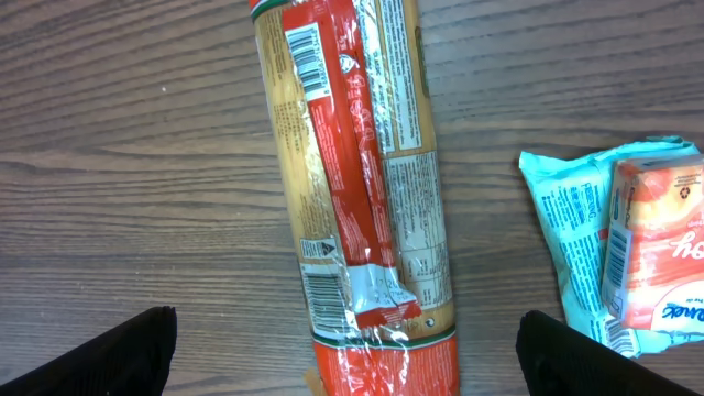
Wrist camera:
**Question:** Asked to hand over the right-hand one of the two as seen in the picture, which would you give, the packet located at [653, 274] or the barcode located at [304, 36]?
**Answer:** the packet

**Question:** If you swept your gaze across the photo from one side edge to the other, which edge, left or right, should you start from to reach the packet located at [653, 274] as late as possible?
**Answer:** left

